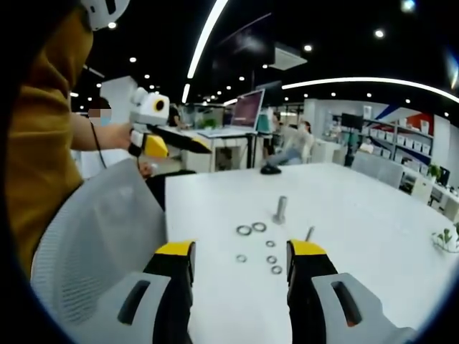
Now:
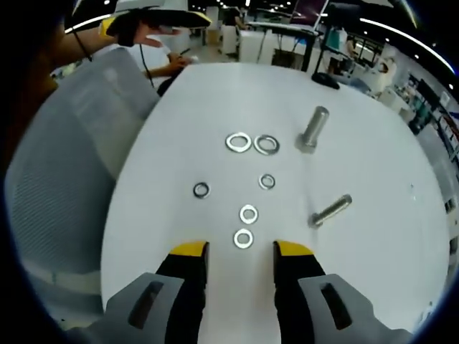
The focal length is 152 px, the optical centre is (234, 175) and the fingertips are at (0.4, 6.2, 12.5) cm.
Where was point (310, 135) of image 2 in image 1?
[280, 213]
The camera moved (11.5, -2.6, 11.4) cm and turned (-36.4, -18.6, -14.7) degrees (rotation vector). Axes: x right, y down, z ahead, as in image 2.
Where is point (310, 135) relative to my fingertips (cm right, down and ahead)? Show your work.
Match in image 1: (280, 213)
Lens distortion: too large to triangulate
Depth by eye: about 17.6 cm
Right of the camera: about 9.8 cm
Down from the camera: about -5.1 cm
From the fingertips = (right, down, depth) - fingertips = (9.8, -5.1, 17.6) - (0.4, 6.2, 12.5) = (9.4, -11.3, 5.1) cm
Between the fingers? no
